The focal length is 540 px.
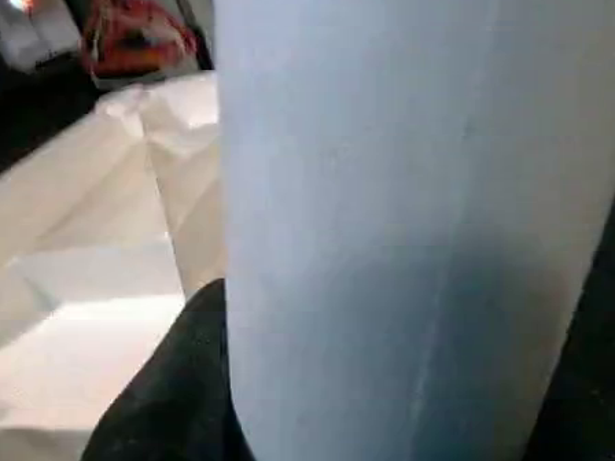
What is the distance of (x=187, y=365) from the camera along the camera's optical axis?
73 millimetres

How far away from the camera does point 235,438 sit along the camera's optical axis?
2.77 inches

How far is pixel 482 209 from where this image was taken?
0.046 metres

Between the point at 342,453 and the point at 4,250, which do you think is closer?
the point at 342,453

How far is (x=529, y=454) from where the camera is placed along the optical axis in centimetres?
6.6

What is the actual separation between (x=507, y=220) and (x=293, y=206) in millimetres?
19

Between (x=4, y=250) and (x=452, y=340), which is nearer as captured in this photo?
(x=452, y=340)

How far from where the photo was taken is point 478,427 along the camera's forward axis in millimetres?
57

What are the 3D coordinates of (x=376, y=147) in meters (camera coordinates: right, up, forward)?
(0.006, 0.007, 0.045)

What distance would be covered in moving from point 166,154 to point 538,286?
14.53 inches

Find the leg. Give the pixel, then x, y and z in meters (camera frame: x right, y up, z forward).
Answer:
[427, 213], at (0.010, 0.001, 0.047)

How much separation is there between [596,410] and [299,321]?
4.0 centimetres

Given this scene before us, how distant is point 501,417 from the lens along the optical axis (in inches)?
2.26

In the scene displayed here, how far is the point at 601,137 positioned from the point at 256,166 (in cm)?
3.1

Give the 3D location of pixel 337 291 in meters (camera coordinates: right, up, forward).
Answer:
(0.003, -0.006, 0.052)

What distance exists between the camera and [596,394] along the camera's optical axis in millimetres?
68

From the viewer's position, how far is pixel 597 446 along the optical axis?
0.199 ft
